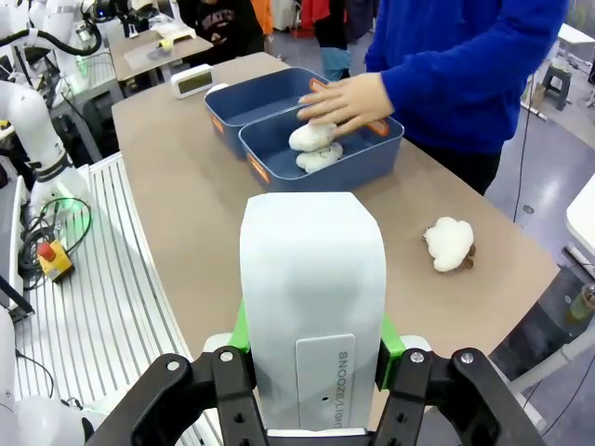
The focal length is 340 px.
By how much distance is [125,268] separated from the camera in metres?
0.736

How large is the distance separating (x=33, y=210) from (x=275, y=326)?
1.124m

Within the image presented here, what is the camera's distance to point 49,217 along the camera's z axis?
0.828 m

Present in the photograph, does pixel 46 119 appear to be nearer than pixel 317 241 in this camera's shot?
No

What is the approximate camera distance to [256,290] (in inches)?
3.95

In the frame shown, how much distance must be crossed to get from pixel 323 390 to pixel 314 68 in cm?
327.5

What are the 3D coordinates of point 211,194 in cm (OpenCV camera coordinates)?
(-17.1, -6.8, 64.8)

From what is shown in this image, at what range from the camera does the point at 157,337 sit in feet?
2.034

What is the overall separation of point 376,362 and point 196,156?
711mm

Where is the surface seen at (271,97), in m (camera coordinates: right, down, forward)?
(-0.071, -0.345, 0.833)

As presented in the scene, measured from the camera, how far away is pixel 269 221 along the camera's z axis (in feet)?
0.351

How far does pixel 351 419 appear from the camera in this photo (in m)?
0.121

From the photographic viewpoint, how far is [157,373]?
9.2 centimetres

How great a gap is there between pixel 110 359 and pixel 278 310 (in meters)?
0.659

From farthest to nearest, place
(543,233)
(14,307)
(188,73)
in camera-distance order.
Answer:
(543,233)
(188,73)
(14,307)

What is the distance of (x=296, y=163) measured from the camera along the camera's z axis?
0.688m

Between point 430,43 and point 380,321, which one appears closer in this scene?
point 380,321

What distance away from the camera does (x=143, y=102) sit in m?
0.966

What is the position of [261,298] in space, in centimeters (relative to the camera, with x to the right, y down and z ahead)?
(-1.1, 2.1, 10.1)

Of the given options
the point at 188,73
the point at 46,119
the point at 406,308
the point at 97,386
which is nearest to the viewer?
the point at 406,308

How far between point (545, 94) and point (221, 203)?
359.1 cm

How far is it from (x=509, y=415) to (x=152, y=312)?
2.315 ft

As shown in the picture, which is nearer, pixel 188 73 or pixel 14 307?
pixel 14 307
